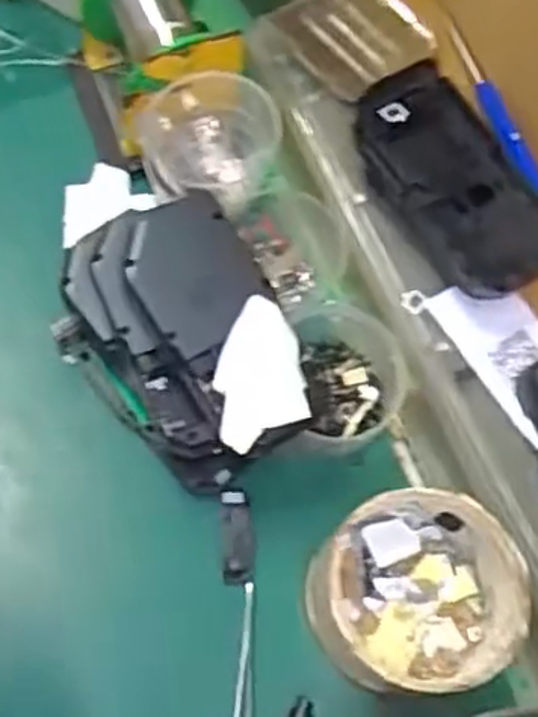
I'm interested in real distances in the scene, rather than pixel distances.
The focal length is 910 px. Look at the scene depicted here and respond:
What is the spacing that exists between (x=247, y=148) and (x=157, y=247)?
99 mm

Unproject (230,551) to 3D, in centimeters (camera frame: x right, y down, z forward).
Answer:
(-2.0, 9.3, 44.5)

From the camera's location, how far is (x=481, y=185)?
0.43 m

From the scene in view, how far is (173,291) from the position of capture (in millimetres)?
397

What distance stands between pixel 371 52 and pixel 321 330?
150 mm

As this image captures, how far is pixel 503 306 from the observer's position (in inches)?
16.95

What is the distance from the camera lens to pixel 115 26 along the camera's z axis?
0.50 m

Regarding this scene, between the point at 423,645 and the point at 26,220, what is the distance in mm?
298

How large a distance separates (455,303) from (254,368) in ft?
0.33

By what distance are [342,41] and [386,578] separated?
0.899 ft

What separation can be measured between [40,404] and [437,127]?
9.26 inches

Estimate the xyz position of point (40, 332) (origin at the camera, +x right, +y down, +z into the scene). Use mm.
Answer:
(-121, -14, 468)

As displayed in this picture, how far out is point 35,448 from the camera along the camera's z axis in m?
0.44

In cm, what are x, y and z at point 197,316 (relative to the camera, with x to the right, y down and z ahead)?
(-3.2, -1.8, 39.6)

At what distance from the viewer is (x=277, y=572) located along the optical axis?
448mm

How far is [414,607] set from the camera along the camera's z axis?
0.43 m

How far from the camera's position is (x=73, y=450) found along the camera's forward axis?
0.45 m

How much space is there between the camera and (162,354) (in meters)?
0.41
